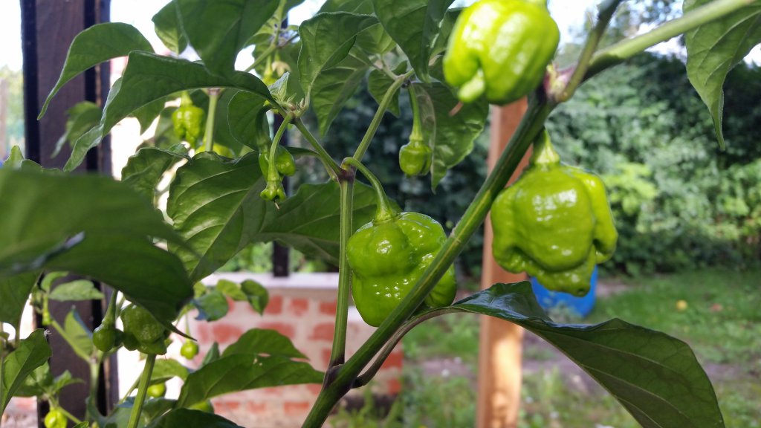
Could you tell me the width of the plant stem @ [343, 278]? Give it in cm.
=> I'd estimate 0.5 cm.
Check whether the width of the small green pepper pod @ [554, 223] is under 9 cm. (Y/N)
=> Y
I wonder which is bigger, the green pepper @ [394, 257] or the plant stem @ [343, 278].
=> It's the plant stem.
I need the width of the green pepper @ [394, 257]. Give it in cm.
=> Looks like 4.2 cm.
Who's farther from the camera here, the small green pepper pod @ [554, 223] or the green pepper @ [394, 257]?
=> The green pepper is the more distant one.
